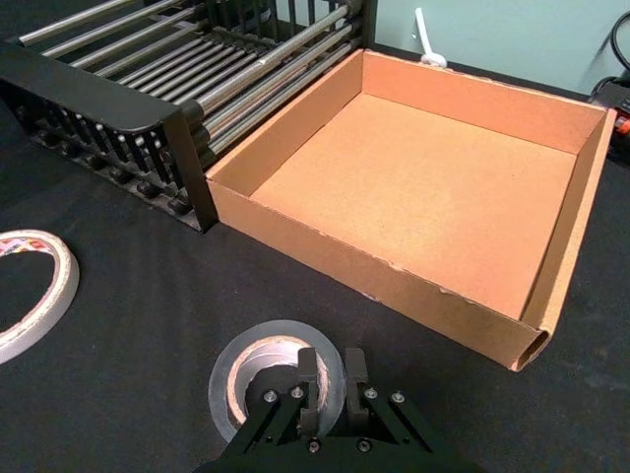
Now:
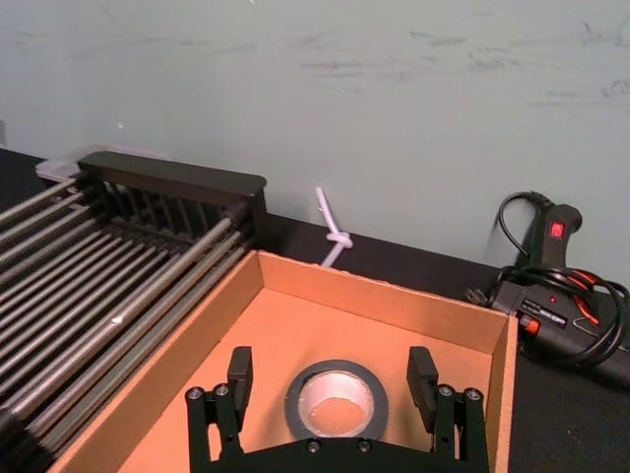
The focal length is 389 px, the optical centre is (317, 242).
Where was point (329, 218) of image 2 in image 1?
[424, 38]
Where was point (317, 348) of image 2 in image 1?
[413, 138]
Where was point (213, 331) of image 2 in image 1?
[321, 113]
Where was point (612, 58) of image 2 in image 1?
out of view
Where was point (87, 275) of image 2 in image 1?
[198, 69]
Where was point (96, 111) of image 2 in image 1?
out of view
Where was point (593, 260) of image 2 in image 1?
out of view
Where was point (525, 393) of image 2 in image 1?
[604, 183]
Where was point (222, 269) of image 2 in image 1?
[335, 56]
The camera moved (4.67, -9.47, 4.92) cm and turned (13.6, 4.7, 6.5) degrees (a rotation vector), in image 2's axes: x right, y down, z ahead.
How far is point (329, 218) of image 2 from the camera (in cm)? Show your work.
In image 1: (424, 38)
Lens distortion: small
With the camera's turn undone = (424, 38) rotated by (-13.6, -4.7, -6.5) degrees = (366, 139)
Parallax in y = 139 - 218 = -79 px
Pixels from centre = 139 - 242 = -103 px
Depth = (focal length · move down - pixels from centre · move ahead) / parallax = (389 · (-9.47) - (-103) · 4.92) / (-79) = (-3683.83 - (-506.76)) / (-79) = -3177.07 / (-79) = 40.2 cm
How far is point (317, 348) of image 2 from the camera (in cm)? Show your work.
In image 1: (413, 138)
Lens distortion: small
With the camera's turn undone = (413, 138) rotated by (-13.6, -4.7, -6.5) degrees = (370, 226)
Parallax in y = 226 - 348 = -122 px
Pixels from centre = 226 - 242 = -16 px
Depth = (focal length · move down - pixels from centre · move ahead) / parallax = (389 · (-9.47) - (-16) · 4.92) / (-122) = (-3683.83 - (-78.72)) / (-122) = -3605.11 / (-122) = 29.6 cm
